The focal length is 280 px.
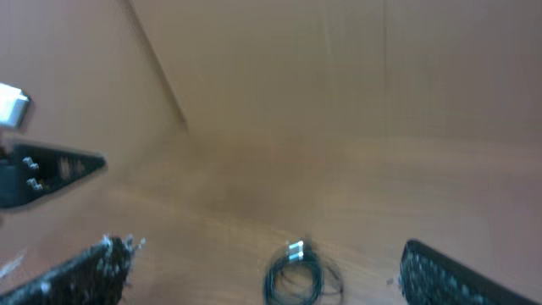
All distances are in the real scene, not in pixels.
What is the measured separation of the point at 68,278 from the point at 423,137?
2.561ft

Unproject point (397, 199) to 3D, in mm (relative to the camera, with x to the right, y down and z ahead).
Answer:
(274, 103, 583)

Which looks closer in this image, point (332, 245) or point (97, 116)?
point (332, 245)

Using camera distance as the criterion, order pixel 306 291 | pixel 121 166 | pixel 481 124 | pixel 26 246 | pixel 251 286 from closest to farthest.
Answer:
1. pixel 306 291
2. pixel 251 286
3. pixel 481 124
4. pixel 26 246
5. pixel 121 166

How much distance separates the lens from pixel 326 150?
0.775m

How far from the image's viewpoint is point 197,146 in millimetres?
1002

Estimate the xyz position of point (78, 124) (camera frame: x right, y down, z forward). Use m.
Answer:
(-0.613, -0.084, 0.880)

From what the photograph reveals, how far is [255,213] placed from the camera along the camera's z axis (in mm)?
670

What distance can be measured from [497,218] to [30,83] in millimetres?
1165

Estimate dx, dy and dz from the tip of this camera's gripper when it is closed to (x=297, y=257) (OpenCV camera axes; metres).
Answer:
(0.058, 0.176, 0.451)

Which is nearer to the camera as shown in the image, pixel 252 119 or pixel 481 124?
pixel 481 124

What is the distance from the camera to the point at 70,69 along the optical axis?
847 millimetres

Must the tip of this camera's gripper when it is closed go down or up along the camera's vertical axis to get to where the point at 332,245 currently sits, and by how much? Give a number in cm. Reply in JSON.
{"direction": "down", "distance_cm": 15.2}

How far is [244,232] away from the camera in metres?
0.633

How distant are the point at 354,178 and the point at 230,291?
0.372 m

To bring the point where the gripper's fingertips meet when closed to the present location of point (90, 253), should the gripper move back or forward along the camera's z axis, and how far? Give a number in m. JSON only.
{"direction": "back", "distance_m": 0.018}

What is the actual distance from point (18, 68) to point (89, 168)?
69.9cm

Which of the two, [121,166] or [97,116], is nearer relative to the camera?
[97,116]

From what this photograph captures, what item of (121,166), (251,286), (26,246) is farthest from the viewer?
(121,166)

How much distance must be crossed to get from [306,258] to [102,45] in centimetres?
92.7

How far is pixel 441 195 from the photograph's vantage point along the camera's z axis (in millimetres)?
559

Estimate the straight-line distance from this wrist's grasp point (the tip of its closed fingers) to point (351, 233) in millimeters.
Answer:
505

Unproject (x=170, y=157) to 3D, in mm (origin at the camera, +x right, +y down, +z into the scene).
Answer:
(-353, 22, 992)

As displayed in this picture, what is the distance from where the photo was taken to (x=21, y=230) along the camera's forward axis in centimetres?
77.8

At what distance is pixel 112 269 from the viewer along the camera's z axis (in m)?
0.084

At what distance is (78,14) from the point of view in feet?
2.774

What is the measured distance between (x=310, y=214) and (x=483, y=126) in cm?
45.1
